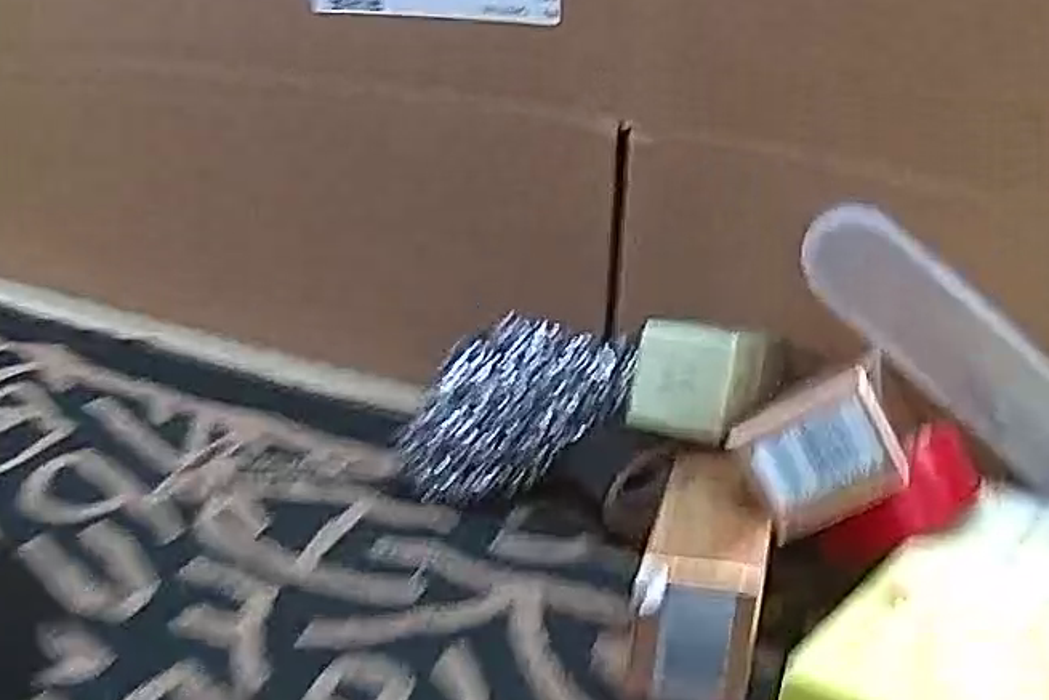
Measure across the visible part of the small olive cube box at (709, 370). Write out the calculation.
True size ≈ 2.8 cm
Endpoints: (696, 445), (718, 325)
Apparent size = √((718 - 696)² + (445 - 325)²) = 122 px
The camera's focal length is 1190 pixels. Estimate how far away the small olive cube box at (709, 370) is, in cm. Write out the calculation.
Depth = focal length × true size / apparent size = 1190 × 2.8 / 122 = 27.3 cm
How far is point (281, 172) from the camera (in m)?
0.354
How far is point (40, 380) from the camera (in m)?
0.345
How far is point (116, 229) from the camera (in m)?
0.391
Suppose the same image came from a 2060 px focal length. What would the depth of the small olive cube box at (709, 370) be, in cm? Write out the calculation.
Depth = focal length × true size / apparent size = 2060 × 2.8 / 122 = 47.3 cm
